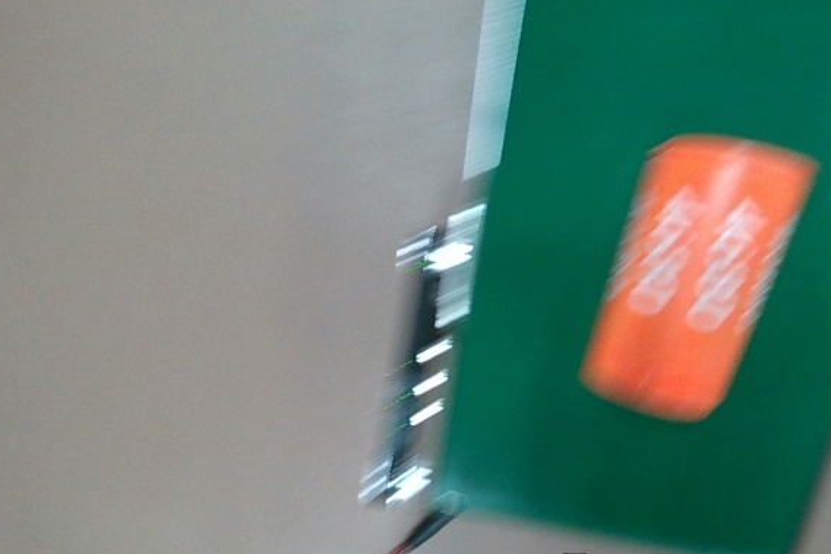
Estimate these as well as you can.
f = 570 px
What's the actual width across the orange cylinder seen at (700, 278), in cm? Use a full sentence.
The orange cylinder seen at (700, 278) is approximately 5.3 centimetres in width.

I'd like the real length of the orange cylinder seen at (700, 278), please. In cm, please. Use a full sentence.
In the real world, the longest dimension of the orange cylinder seen at (700, 278) is about 10.3 centimetres.

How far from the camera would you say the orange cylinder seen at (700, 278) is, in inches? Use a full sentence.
The depth of the orange cylinder seen at (700, 278) is 7.9 inches.

